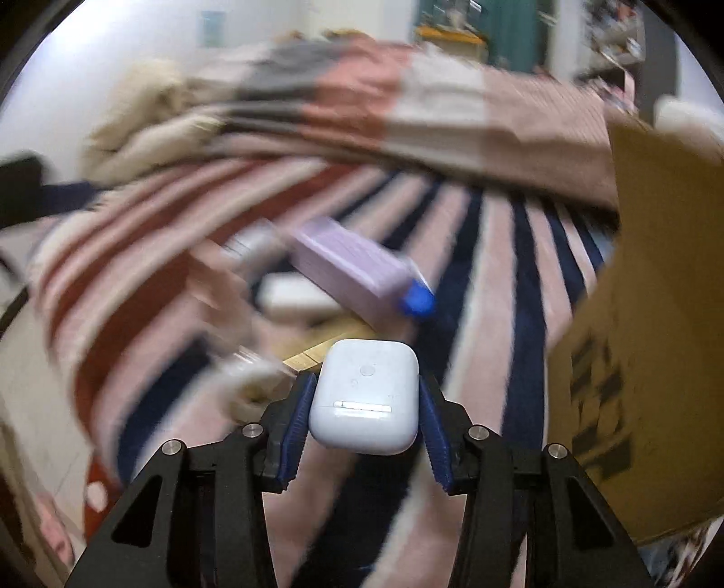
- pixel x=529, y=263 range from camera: 10.4 inches
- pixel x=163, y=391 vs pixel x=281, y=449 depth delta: 2.9 inches
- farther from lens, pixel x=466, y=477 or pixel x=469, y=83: pixel x=469, y=83
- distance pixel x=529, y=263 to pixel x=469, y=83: 14.5 inches
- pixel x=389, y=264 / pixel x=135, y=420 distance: 7.9 inches
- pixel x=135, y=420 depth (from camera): 5.0 inches
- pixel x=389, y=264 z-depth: 7.0 inches
